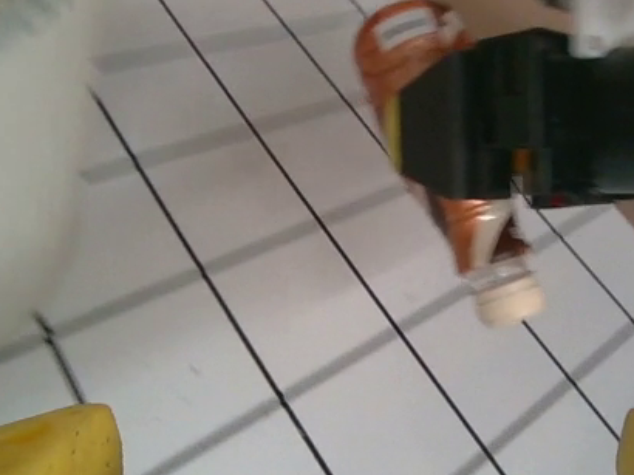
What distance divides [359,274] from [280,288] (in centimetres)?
6.2

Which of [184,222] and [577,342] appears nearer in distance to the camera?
[184,222]

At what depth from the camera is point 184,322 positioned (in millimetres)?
394

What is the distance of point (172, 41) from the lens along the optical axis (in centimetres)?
53.1

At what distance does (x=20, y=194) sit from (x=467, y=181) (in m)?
0.18

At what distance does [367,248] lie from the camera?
466 millimetres

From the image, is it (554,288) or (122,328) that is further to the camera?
(554,288)

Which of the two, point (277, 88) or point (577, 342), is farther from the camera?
point (277, 88)

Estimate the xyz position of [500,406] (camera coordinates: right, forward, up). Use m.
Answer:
(0.128, 0.423, -0.118)

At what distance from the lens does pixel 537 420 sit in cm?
42.5

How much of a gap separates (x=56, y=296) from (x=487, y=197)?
0.27 meters

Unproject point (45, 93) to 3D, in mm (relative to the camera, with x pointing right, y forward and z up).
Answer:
(-99, 228, 53)

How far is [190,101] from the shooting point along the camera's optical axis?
49.8cm

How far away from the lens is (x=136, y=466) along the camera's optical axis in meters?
0.34

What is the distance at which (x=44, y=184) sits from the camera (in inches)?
10.74

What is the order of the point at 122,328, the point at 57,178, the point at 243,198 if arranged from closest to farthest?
the point at 57,178 → the point at 122,328 → the point at 243,198

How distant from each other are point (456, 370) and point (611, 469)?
0.422ft

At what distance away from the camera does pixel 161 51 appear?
1.706ft

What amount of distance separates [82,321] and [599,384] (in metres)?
0.37

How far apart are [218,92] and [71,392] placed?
10.52 inches

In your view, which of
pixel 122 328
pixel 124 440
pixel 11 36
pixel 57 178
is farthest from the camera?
pixel 122 328

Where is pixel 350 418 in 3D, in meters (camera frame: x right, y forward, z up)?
(0.021, 0.388, -0.114)

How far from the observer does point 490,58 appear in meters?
0.22
